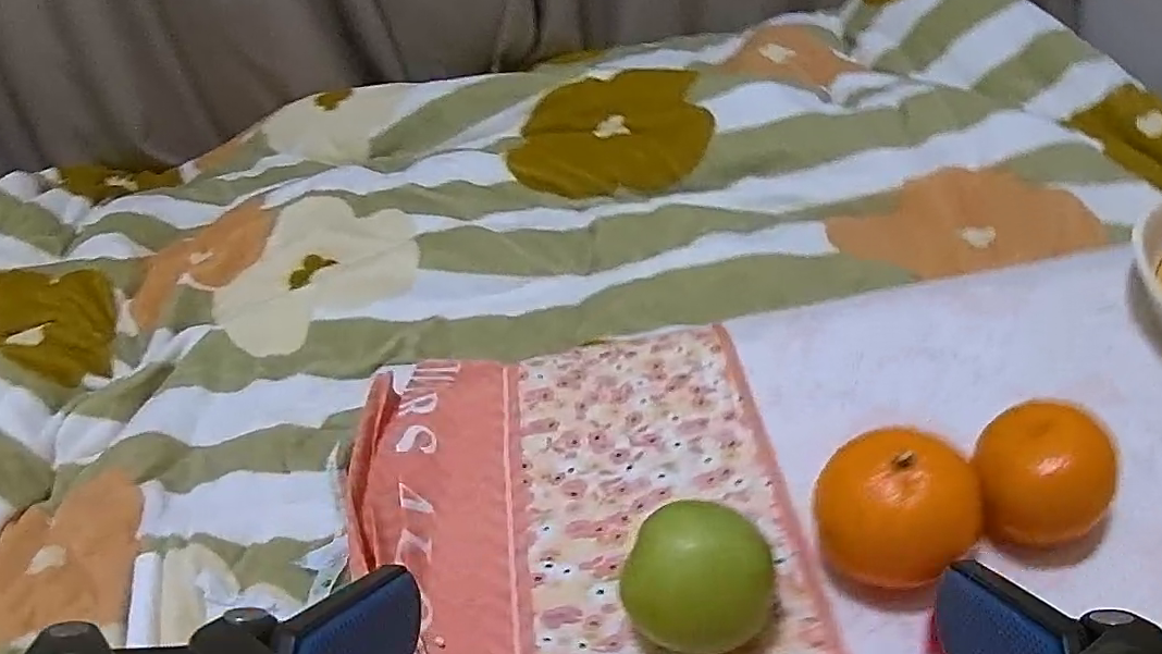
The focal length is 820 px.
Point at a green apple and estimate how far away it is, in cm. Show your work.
Pixel: (700, 571)
Edges: (673, 650), (729, 509)
Apparent size = √((729 − 673)² + (650 − 509)²) = 152 px
True size ≈ 5.1 cm
Depth = focal length × true size ÷ apparent size = 820 × 5.1 ÷ 152 = 27.5 cm
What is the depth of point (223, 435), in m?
0.703
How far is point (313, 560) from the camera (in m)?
0.577
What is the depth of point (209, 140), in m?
1.274
